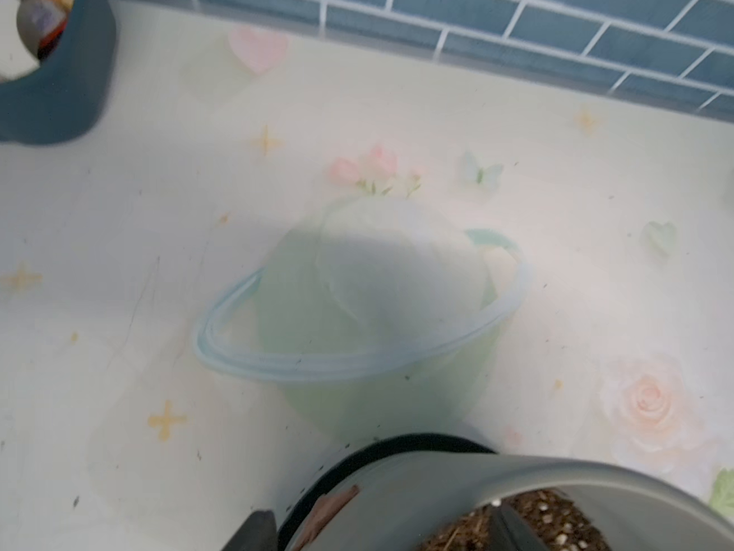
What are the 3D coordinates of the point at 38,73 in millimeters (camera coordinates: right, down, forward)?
(-200, -115, 247)

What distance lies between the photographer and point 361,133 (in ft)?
1.147

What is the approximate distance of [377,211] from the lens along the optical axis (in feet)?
1.067

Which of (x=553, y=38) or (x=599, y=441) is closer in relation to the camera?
(x=599, y=441)

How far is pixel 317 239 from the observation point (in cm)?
30.8

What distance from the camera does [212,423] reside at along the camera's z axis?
25.3 cm

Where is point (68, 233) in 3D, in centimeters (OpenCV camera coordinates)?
(-21.1, -2.7, 27.9)

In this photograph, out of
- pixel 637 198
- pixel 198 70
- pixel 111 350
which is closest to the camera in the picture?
pixel 111 350

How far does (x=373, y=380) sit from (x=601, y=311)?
21.9cm

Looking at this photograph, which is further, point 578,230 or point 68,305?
point 578,230

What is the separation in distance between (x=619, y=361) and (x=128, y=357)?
15.26 inches

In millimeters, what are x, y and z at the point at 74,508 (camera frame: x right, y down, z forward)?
(-177, 132, 227)

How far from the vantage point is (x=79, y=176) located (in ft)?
0.965

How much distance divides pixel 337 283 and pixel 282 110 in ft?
0.514

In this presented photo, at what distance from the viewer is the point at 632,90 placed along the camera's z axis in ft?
1.439

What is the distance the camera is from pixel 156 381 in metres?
0.256

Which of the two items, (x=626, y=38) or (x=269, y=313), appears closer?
(x=269, y=313)

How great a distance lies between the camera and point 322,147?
1.107ft

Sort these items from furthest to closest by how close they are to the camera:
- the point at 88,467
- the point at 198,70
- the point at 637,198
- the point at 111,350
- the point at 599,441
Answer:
the point at 637,198
the point at 198,70
the point at 599,441
the point at 111,350
the point at 88,467

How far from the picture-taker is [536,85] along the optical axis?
1.339 ft

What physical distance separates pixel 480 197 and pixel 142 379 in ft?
0.991

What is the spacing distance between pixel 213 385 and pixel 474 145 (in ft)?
0.984

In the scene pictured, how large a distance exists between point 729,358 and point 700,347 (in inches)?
1.25
